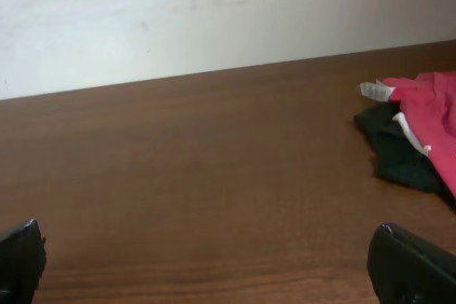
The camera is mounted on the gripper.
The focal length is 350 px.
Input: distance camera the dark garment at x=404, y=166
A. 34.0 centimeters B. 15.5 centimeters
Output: A. 34.0 centimeters
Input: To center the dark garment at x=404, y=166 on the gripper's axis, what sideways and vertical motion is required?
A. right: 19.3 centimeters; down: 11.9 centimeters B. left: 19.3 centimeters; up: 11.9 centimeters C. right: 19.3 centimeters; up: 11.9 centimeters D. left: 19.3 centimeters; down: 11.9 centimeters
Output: A. right: 19.3 centimeters; down: 11.9 centimeters
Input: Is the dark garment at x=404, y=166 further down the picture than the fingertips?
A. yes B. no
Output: B. no
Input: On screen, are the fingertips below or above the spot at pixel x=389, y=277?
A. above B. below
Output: A. above
